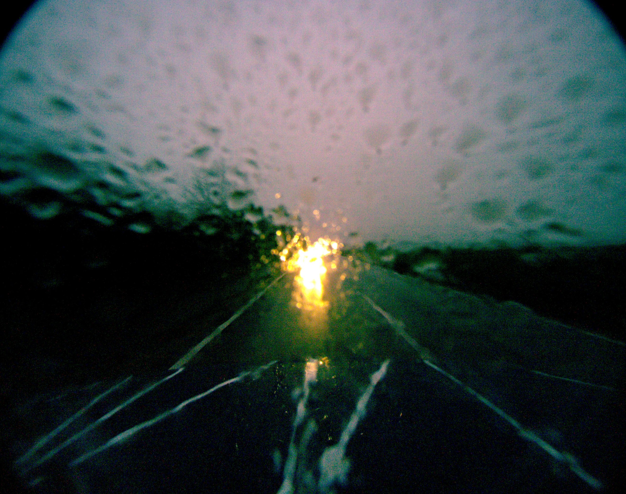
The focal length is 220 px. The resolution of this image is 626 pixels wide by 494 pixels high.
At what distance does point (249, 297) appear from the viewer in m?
8.14

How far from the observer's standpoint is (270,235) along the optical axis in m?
32.1

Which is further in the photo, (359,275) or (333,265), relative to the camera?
(333,265)

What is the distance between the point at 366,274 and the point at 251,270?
10.7 metres

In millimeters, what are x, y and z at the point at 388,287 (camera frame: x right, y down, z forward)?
(2986, 1524, 8822)

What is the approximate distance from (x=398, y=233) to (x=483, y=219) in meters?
0.84

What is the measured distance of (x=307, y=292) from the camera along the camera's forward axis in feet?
26.8

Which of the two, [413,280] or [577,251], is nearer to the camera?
[413,280]

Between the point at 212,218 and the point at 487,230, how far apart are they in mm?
18147

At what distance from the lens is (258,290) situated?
9438 mm

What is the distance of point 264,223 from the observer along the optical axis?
31299mm

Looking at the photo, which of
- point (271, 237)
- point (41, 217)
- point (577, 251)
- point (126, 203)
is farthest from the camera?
point (577, 251)

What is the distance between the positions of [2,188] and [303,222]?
5378 cm

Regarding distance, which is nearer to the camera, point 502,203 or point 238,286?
point 502,203

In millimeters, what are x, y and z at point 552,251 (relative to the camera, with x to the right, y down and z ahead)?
(57658, 531, 53140)

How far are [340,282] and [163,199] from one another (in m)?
8.98

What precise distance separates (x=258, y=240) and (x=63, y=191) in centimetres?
2215

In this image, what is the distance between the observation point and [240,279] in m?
13.9

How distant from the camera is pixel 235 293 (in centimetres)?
929

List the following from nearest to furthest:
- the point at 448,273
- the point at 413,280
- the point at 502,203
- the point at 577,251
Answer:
the point at 502,203
the point at 413,280
the point at 448,273
the point at 577,251

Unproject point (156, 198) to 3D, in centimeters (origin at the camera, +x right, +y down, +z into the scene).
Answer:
(-752, -242, 1045)

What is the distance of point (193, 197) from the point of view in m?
24.3

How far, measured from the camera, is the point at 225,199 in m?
24.1
